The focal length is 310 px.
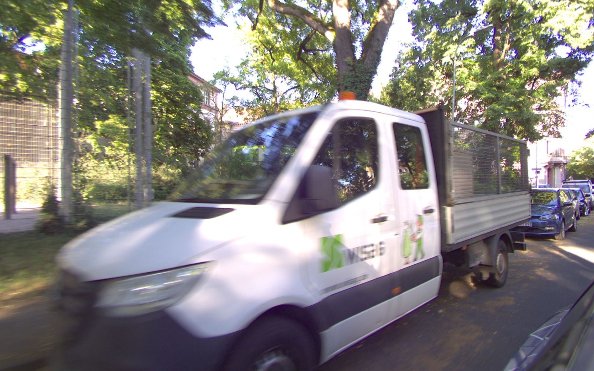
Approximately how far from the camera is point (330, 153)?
2.32 metres

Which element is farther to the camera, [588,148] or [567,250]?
[588,148]

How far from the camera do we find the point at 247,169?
91.9 inches

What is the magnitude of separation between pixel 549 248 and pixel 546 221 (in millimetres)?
1635

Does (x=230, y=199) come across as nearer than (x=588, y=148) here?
Yes

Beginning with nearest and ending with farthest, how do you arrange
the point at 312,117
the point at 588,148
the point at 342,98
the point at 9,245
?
the point at 312,117 < the point at 342,98 < the point at 9,245 < the point at 588,148

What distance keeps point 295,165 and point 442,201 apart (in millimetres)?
2139

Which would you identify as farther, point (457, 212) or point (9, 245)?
point (9, 245)

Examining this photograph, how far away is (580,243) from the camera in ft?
25.4

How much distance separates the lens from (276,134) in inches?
94.3

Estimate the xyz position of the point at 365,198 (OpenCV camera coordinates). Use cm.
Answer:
(59, 13, 251)

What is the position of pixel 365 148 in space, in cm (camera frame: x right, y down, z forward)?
(70, -31, 299)

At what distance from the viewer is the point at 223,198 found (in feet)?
6.79

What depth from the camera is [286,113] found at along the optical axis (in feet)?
8.63

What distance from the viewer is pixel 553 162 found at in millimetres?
43742

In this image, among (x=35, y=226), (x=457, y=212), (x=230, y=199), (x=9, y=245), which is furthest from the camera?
(x=35, y=226)

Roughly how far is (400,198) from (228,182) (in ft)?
5.10

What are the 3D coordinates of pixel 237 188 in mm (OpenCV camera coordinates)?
(-392, 46, 2148)

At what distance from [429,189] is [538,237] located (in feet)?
26.2

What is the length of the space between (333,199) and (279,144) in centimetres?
74

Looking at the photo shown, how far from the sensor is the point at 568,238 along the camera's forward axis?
27.7 ft

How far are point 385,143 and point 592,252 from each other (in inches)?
282

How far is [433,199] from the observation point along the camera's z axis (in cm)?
324
